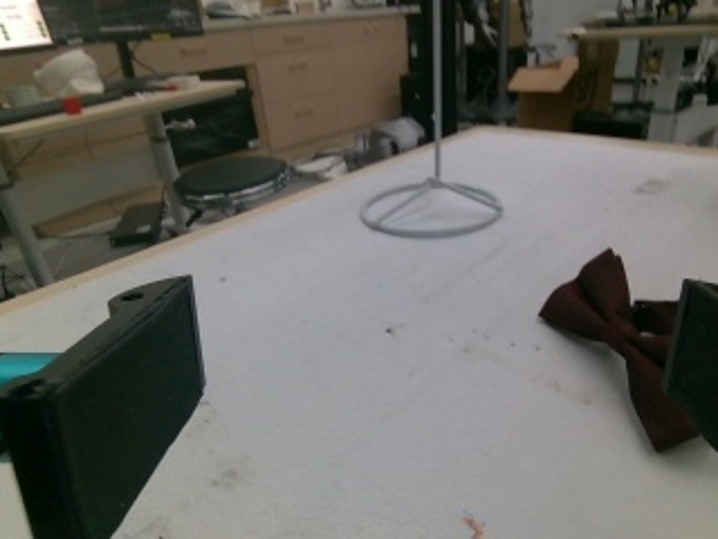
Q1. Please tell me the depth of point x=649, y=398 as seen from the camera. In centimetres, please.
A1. It's about 21.2 centimetres away.

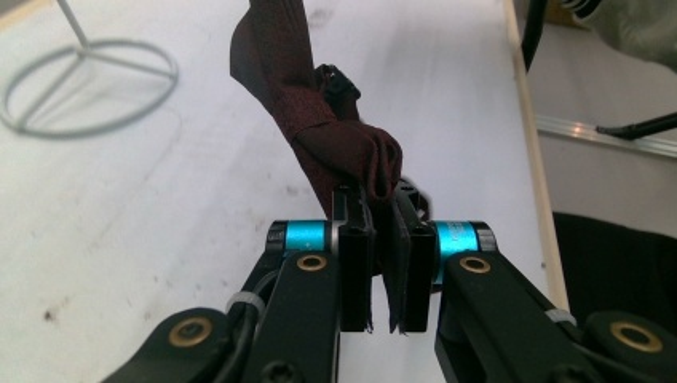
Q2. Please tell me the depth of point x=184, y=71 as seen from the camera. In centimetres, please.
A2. It's about 31.5 centimetres away.

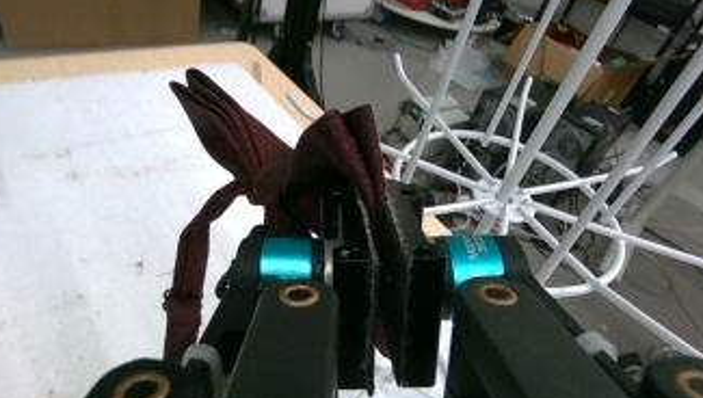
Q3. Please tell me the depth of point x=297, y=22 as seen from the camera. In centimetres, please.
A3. It's about 143.0 centimetres away.

